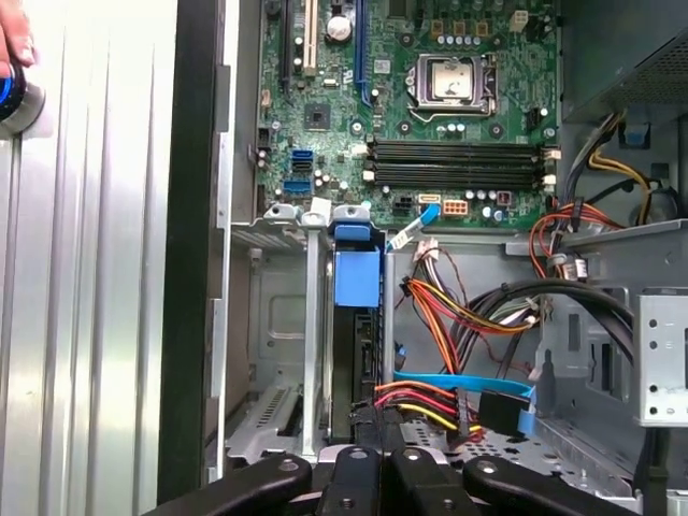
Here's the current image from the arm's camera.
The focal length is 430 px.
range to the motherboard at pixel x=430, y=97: 34.8 cm
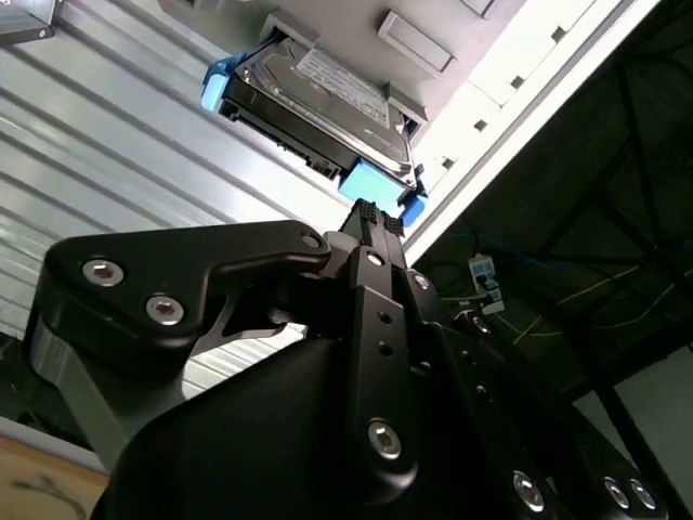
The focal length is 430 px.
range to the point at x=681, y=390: 133.8 cm
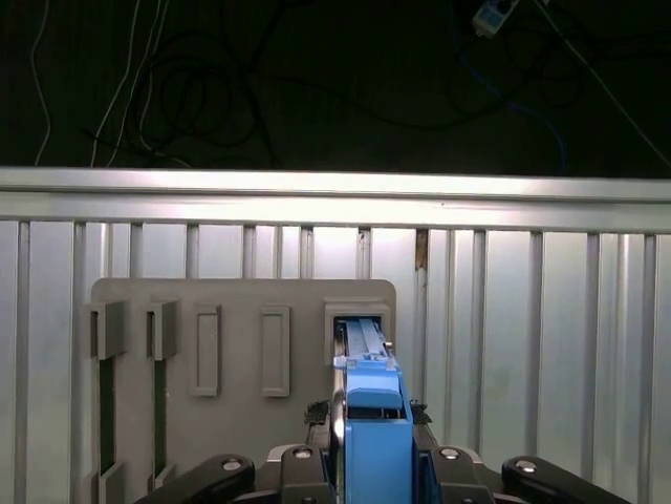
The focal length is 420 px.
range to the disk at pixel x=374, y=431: 12.7 cm
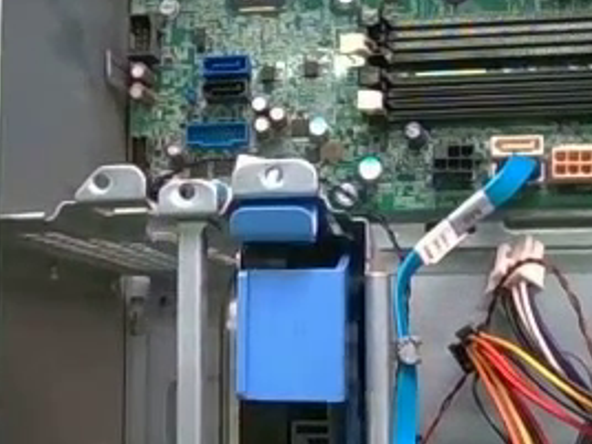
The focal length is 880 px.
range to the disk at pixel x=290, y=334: 17.4 cm
